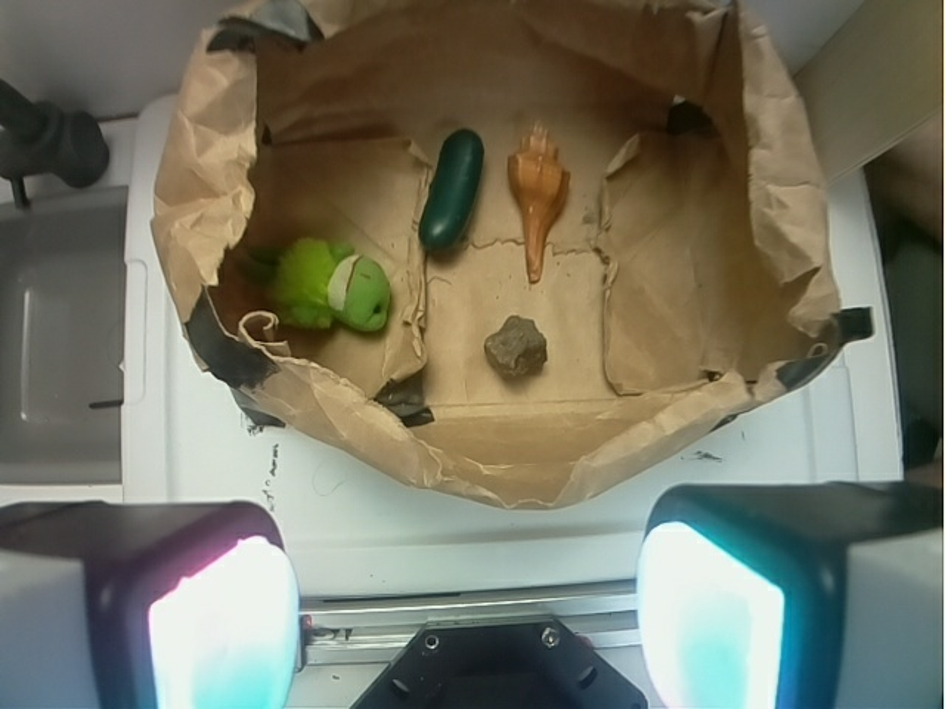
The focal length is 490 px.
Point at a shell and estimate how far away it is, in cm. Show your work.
Location: (539, 180)
Opposite edges: (520, 206), (566, 197)
Span in the image = √((566 − 520)² + (206 − 197)²) = 47 px
Physical span ≈ 2.6 cm
Depth = focal length × physical span / span in the image = 490 × 2.6 / 47 = 27.1 cm
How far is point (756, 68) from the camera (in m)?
0.167
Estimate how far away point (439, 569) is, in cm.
26.0
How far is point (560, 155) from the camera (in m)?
0.283
